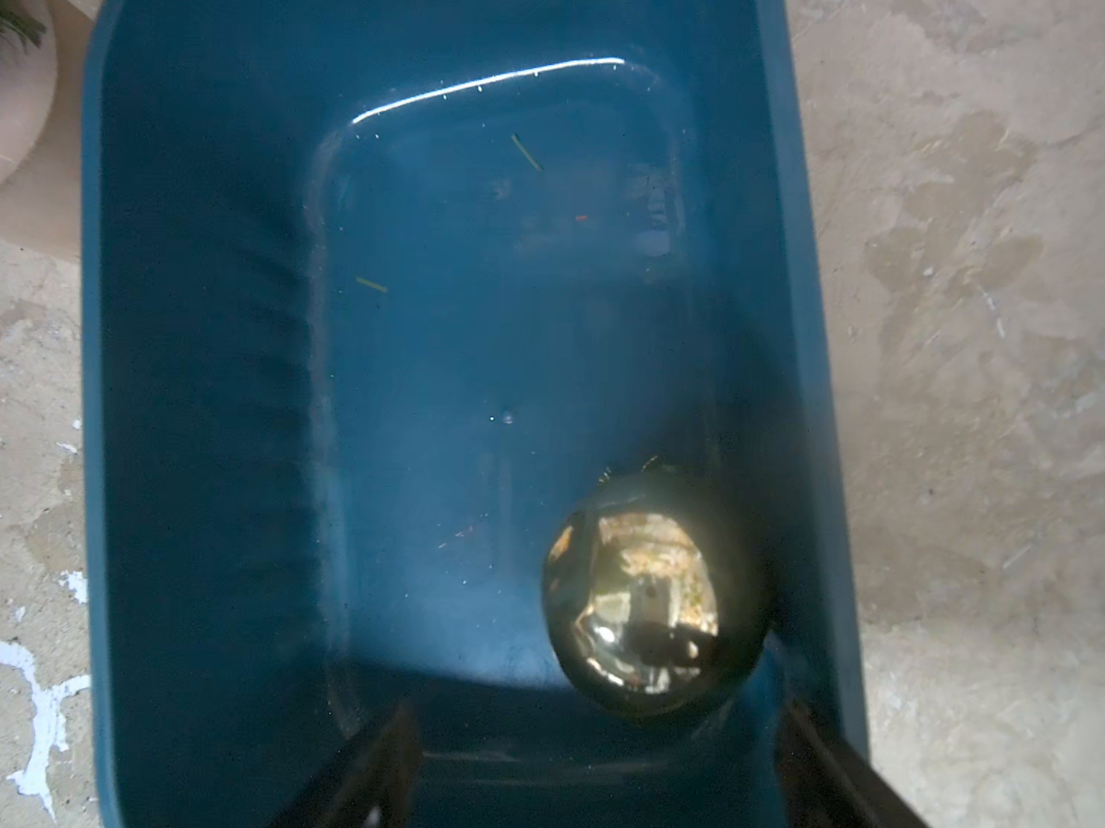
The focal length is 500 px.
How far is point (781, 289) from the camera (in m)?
0.101
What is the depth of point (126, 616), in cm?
12.0
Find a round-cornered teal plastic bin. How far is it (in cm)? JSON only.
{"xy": [204, 389], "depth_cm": 14.2}
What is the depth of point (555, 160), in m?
0.169
